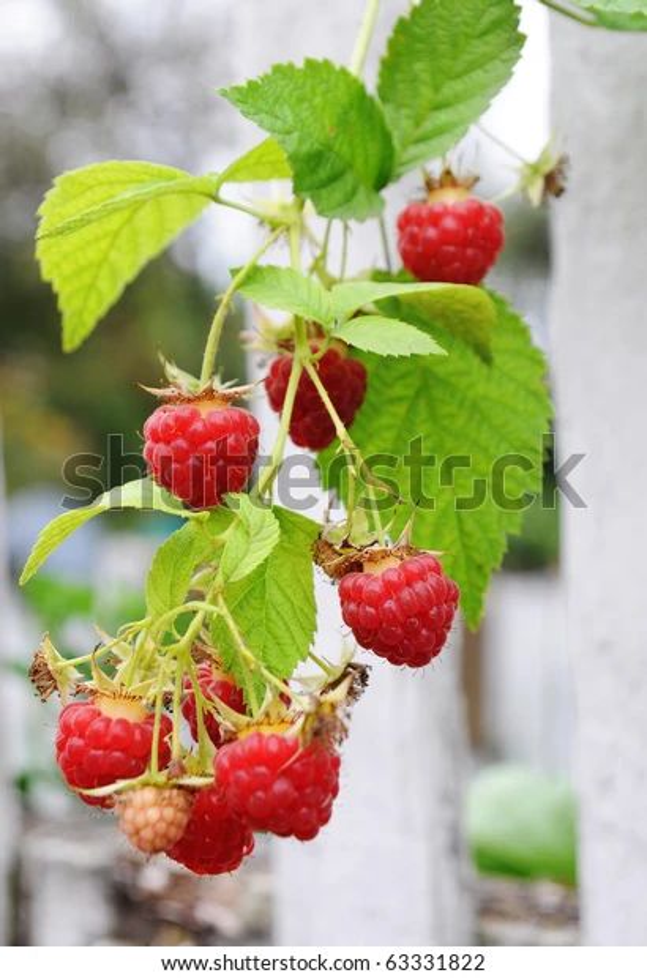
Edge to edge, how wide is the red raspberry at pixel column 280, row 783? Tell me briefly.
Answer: About 1.9 cm, judging by the image.
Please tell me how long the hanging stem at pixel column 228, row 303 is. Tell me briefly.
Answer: 2.9 cm, roughly.
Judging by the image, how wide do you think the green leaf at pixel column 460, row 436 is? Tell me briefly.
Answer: My estimate is 4.1 cm.
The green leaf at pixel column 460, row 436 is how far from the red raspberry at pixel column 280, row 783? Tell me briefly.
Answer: Around 10.0 cm, point to point.
